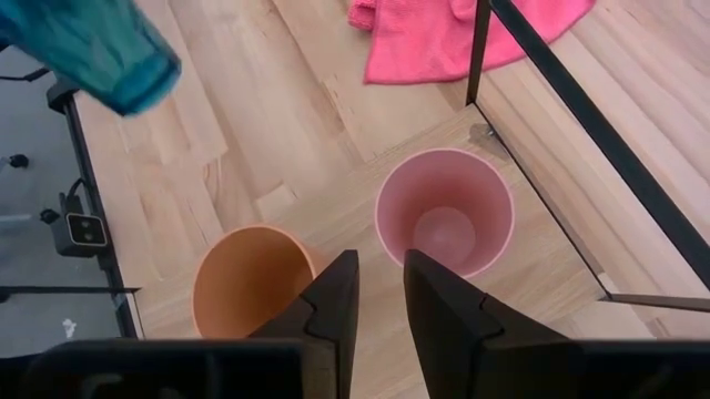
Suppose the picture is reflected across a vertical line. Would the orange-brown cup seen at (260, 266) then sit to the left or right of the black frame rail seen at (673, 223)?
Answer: right
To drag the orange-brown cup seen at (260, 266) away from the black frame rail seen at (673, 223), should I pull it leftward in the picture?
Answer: yes
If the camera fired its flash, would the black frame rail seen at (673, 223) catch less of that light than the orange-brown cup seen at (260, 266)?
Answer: no
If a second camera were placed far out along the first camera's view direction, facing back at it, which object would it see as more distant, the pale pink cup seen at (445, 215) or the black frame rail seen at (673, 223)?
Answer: the black frame rail
